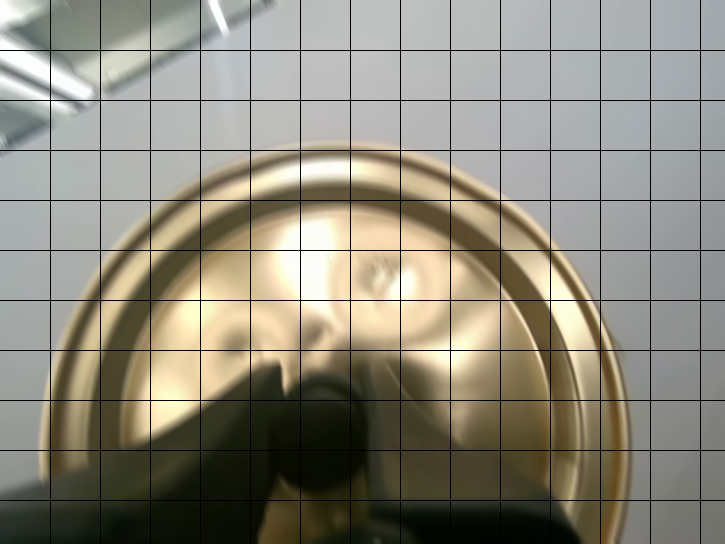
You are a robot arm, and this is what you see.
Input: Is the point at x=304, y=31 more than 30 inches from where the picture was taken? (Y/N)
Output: N.
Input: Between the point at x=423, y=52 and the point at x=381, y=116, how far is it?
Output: 2.6 inches.
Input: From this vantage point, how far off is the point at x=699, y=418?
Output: 16.2 inches.
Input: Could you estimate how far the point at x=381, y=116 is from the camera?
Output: 14.1 inches.
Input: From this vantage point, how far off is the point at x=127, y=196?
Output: 13.6 inches.
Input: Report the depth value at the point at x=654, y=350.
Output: 15.3 inches.
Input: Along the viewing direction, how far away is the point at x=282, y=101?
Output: 14.3 inches.
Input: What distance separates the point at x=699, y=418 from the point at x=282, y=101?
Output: 18.7 inches.
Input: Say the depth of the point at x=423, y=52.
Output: 14.4 inches.
